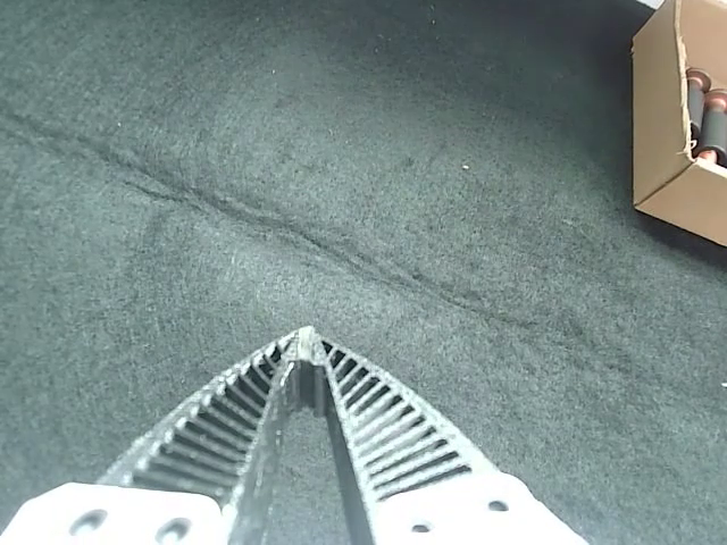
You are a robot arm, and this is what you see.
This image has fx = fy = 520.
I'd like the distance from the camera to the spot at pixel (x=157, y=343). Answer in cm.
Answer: ~16.7 centimetres
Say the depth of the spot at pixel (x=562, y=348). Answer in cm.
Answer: ~21.2 centimetres
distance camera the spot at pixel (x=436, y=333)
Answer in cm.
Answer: ~19.6 centimetres
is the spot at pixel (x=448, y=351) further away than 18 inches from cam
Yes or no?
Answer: no
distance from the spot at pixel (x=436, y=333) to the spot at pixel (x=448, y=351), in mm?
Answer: ~8 millimetres
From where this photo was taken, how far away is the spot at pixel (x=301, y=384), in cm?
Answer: ~12.1 centimetres
